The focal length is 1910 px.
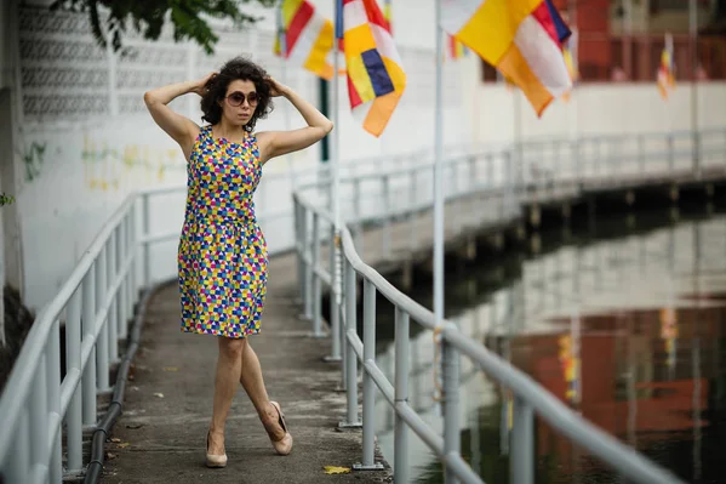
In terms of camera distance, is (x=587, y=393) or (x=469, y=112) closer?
(x=587, y=393)

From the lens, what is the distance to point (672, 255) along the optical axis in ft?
110

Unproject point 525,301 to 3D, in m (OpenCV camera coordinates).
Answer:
(2.21, 0.81, 26.06)

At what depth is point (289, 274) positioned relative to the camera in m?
21.5

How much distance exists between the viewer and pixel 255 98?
28.4ft

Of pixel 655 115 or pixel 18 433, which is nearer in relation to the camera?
pixel 18 433

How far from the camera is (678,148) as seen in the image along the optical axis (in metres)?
53.0

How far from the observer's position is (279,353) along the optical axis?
14259 mm

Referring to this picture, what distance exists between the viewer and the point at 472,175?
34.6m

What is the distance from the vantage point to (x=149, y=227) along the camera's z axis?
19480 millimetres

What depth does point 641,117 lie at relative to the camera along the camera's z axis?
52.9 metres

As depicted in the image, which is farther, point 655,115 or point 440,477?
point 655,115

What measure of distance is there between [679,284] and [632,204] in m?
18.7

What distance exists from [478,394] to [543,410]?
11.8 meters

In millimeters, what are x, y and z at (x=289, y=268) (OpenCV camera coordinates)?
(-860, 310, 22250)

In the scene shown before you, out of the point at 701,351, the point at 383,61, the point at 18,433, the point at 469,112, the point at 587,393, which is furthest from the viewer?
the point at 469,112

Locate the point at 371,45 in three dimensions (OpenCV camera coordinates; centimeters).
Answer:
(5, -116, 1128)

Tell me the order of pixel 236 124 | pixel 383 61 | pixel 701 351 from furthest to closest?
pixel 701 351
pixel 383 61
pixel 236 124

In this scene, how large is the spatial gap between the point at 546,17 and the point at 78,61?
8.92 metres

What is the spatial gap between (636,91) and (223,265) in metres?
45.4

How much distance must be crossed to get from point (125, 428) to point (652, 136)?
4145 centimetres

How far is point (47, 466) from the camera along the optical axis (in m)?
6.41

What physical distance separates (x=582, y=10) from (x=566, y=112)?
5.86 metres
